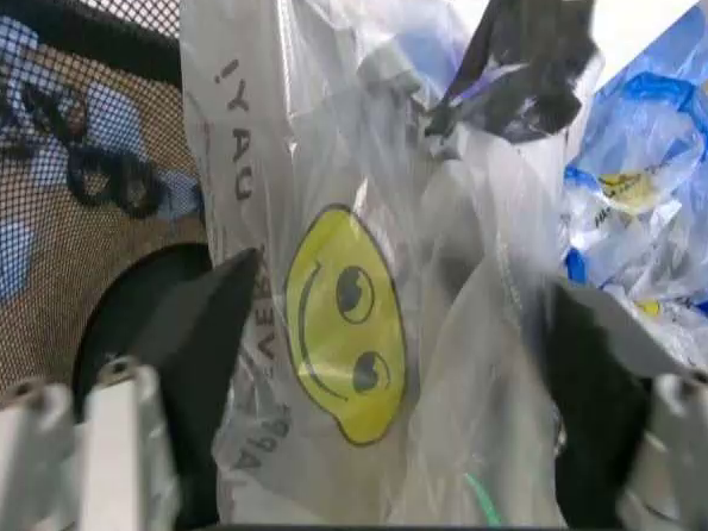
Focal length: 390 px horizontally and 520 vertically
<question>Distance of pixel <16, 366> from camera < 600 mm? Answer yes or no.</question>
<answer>Yes</answer>
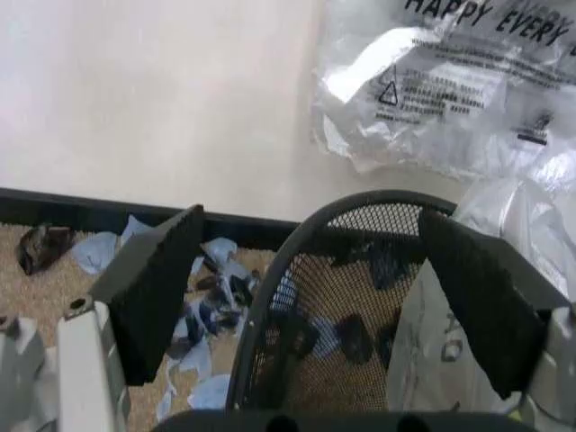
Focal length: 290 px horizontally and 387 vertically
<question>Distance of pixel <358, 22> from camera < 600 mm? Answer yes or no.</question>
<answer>Yes</answer>
